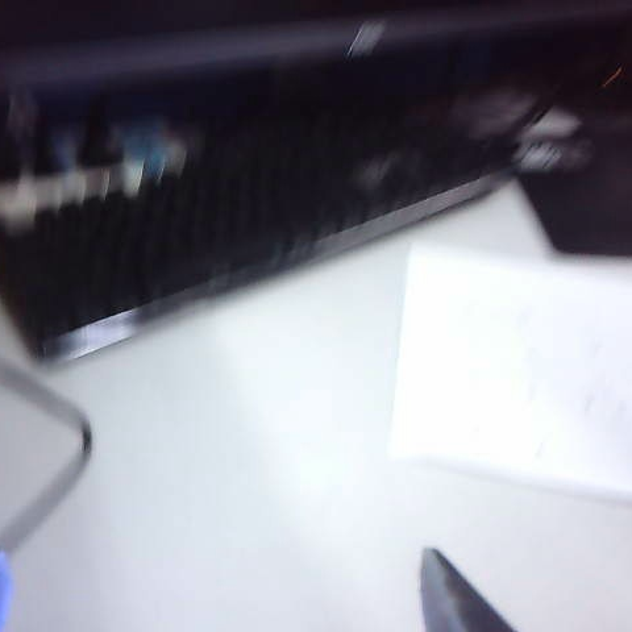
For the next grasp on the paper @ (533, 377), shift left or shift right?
right
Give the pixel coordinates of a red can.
This photo doesn't show any red can.
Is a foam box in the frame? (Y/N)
N
